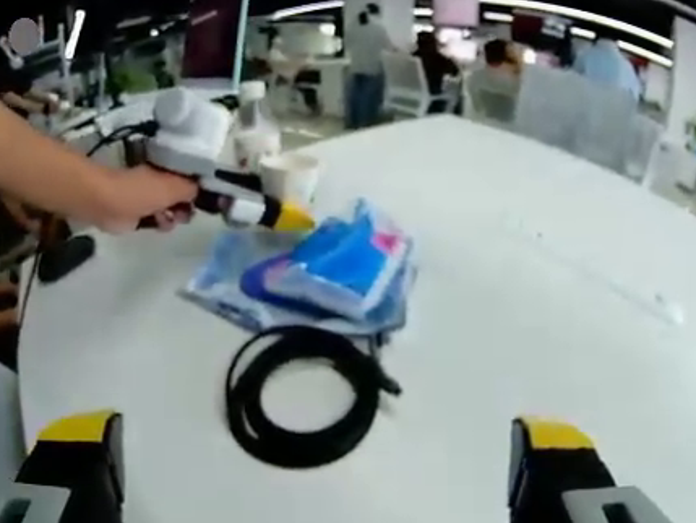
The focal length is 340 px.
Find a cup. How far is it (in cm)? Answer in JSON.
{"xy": [289, 174], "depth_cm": 33.6}
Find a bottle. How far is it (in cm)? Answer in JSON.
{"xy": [257, 137], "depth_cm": 38.9}
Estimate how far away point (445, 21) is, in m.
2.618
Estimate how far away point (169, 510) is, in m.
0.163
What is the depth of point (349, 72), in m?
3.028
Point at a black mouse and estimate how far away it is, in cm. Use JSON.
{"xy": [65, 255], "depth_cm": 38.2}
